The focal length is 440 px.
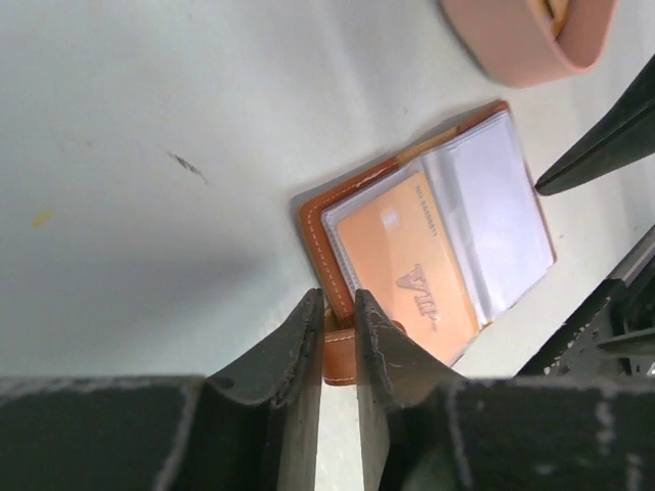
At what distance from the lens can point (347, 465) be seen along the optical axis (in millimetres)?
181

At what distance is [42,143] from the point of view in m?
0.120

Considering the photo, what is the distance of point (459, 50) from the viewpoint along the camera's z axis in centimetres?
22.3

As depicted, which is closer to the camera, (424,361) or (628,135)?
(424,361)

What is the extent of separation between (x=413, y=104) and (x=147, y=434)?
0.197 metres

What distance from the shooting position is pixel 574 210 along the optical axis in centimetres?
29.8

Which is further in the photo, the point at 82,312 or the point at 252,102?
the point at 252,102

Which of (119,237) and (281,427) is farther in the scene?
(119,237)

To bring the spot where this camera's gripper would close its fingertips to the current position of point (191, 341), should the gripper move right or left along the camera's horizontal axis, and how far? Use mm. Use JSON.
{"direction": "left", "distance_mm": 48}

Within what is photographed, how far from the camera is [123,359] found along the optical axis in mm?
132

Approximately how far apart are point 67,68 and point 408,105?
0.446 feet

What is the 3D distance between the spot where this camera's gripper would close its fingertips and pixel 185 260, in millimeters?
51

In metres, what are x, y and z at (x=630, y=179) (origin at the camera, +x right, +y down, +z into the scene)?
(0.255, -0.055, 0.358)

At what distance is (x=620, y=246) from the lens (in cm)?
34.4

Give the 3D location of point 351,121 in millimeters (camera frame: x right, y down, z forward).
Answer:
(10, -51, 182)

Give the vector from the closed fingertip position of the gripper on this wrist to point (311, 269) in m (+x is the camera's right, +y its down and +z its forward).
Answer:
(-0.010, -0.009, 0.021)

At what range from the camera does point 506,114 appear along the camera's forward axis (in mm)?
230

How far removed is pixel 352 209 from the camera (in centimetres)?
17.2

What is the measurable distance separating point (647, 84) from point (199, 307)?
0.492 feet

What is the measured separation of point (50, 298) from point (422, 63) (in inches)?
7.04

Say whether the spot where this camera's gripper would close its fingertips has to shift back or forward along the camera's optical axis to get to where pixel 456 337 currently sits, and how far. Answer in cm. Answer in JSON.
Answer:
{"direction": "forward", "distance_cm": 5.5}

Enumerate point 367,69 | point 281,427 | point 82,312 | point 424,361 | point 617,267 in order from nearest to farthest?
point 281,427
point 424,361
point 82,312
point 367,69
point 617,267

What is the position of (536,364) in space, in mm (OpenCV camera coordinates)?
(131, 75, 269)

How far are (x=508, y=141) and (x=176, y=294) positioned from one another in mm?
184

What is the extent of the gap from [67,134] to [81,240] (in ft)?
0.097

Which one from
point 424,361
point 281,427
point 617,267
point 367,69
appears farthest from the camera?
point 617,267

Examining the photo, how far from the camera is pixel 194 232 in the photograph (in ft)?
0.473
